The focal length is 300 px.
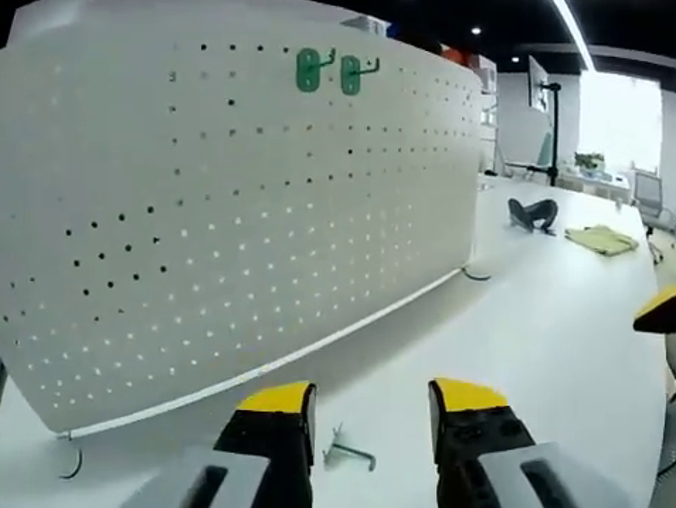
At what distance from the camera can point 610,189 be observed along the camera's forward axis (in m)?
2.077

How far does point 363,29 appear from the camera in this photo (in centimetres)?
226.5

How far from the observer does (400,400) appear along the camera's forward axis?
0.276 meters

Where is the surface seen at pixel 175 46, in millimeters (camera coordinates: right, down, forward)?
(-136, -161, 170)

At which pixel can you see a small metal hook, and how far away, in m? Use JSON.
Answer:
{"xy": [349, 450], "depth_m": 0.221}

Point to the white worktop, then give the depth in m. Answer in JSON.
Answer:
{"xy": [559, 321], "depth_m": 0.357}

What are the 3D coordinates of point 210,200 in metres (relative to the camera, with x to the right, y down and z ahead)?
(-0.109, -0.044, 0.236)

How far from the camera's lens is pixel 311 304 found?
0.338 m

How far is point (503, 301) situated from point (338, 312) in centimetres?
27.4

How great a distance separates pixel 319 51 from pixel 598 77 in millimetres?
6056

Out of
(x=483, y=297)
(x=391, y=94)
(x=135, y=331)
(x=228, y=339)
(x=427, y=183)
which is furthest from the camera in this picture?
(x=483, y=297)

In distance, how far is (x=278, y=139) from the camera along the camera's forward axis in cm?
25.6

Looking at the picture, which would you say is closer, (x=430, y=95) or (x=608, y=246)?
(x=430, y=95)

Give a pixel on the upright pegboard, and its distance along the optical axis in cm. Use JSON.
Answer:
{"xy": [218, 193], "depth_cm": 23.9}

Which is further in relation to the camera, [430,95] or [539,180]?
[539,180]

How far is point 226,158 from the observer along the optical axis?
0.233 m

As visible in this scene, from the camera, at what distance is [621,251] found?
551 mm

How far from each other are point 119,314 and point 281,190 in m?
0.191

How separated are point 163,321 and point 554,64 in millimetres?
6209

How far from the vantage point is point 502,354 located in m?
0.319
